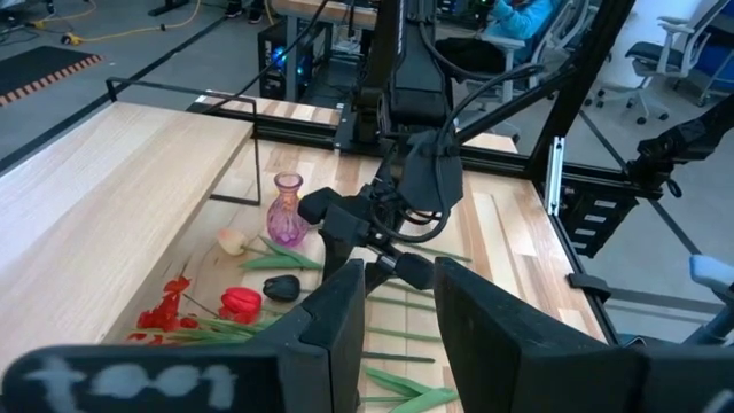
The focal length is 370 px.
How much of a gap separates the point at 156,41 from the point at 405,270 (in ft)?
12.41

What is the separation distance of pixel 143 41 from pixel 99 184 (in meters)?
3.61

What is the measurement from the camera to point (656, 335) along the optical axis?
1.59 meters

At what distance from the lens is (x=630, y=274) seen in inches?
73.67

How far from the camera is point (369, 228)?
378mm

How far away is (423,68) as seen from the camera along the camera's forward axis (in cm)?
41.8

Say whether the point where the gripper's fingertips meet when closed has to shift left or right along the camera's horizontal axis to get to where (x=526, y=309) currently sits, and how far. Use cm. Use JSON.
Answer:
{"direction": "right", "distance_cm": 2.1}

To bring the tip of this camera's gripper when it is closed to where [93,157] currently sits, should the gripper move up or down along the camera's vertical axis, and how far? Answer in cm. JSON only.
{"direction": "up", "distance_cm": 7.8}

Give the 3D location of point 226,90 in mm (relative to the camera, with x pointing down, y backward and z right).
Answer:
(-893, -2754, -1063)

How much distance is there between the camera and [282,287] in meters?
0.46

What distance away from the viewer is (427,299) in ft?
1.68

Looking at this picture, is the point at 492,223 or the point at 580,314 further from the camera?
the point at 492,223

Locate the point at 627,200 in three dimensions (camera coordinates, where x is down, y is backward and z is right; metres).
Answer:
(-0.021, -0.796, 0.559)

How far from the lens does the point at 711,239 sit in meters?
2.20

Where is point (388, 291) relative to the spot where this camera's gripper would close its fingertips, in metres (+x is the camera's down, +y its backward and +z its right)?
(0.094, -0.405, 0.016)

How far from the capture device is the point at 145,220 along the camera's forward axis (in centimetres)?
35.3

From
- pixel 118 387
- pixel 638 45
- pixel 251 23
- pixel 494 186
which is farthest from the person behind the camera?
pixel 251 23

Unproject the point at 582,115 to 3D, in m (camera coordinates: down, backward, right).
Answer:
(-0.834, -3.248, 1.874)

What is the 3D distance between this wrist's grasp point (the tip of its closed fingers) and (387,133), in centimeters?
31.1

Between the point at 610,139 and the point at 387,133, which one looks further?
the point at 610,139

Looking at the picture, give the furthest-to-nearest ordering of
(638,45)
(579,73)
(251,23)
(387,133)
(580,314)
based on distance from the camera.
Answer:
(251,23), (638,45), (579,73), (580,314), (387,133)

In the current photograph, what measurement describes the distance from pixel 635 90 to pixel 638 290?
2.68 metres

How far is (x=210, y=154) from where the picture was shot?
0.45m

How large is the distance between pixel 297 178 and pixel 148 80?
9.174ft

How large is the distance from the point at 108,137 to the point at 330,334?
1.674 ft

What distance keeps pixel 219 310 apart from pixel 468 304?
0.42 metres

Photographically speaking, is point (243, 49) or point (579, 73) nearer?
point (579, 73)
